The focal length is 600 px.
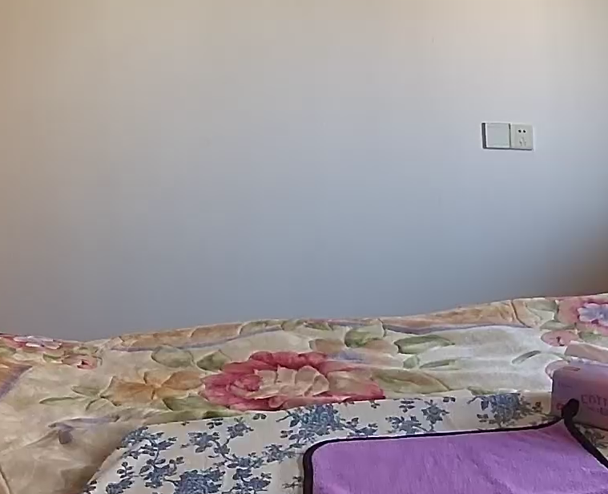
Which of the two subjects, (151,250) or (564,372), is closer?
(564,372)

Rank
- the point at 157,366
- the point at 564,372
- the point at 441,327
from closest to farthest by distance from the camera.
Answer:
1. the point at 564,372
2. the point at 157,366
3. the point at 441,327

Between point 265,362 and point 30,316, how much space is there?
1234 mm

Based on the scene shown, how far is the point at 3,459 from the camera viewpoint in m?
0.58

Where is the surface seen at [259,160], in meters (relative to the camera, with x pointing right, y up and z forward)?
(-0.134, 0.261, 1.784)

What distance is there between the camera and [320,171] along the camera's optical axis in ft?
5.87

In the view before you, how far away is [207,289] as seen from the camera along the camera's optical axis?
5.973 ft

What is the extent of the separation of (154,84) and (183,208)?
398mm

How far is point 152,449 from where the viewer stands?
58.3 cm

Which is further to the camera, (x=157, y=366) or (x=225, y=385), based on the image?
(x=157, y=366)

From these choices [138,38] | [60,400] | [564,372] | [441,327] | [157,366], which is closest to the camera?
[564,372]

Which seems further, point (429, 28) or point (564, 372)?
point (429, 28)

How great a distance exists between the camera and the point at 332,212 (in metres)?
1.80

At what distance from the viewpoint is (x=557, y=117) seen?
178.0cm

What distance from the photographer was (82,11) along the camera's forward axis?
5.627 feet

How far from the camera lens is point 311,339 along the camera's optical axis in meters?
1.02

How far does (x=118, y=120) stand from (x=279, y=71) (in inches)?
19.86

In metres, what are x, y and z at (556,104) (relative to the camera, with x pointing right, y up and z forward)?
(0.797, 0.489, 1.775)

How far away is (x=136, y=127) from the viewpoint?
1763 mm

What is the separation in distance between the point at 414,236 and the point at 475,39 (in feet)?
2.17

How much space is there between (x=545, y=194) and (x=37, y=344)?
1.53 metres

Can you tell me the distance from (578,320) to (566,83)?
1058 mm

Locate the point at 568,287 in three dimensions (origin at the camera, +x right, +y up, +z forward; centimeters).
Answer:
(86.8, -10.6, 183.2)
